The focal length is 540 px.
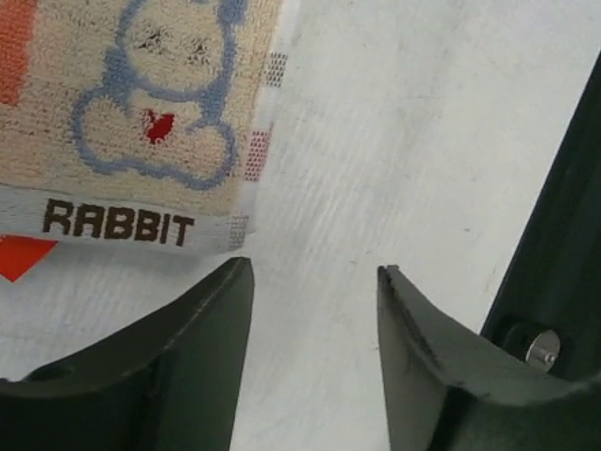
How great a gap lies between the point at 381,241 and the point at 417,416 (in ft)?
0.480

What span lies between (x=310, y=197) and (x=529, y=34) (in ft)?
0.439

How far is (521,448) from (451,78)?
0.205 meters

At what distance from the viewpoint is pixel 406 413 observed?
0.341ft

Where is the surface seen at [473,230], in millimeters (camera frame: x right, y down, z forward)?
(85, 2, 259)

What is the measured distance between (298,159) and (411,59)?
64mm

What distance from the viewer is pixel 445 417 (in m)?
0.068

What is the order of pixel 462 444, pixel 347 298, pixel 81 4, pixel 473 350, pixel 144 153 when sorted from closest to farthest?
pixel 462 444, pixel 473 350, pixel 81 4, pixel 144 153, pixel 347 298

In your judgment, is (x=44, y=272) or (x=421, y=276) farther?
(x=421, y=276)

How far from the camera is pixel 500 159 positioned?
0.256m

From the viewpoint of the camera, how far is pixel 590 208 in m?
0.302

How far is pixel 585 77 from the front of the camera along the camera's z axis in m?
0.270

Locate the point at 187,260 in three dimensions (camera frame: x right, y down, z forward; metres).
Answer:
(-0.040, 0.012, 0.193)

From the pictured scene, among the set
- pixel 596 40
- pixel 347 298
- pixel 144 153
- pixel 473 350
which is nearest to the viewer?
pixel 473 350

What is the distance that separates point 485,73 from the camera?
0.777 feet

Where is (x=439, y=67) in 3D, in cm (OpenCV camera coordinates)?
(5.9, -6.7, 22.4)

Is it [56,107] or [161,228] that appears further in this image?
[161,228]

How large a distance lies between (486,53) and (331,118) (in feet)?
0.279

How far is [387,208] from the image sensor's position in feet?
0.755

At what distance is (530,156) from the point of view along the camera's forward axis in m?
0.266

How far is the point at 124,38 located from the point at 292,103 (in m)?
0.062

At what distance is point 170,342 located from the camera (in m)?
0.091
